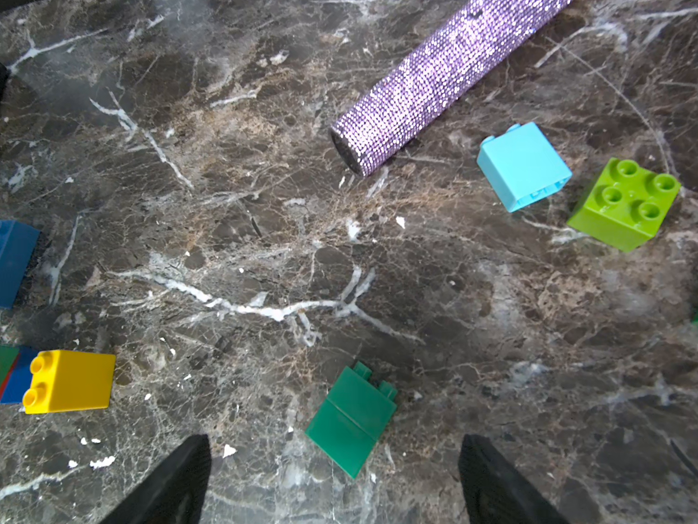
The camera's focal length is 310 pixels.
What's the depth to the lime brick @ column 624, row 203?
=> 16.3 cm
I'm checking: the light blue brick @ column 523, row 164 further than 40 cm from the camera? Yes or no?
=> No
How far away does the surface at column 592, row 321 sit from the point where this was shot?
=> 16.6 cm
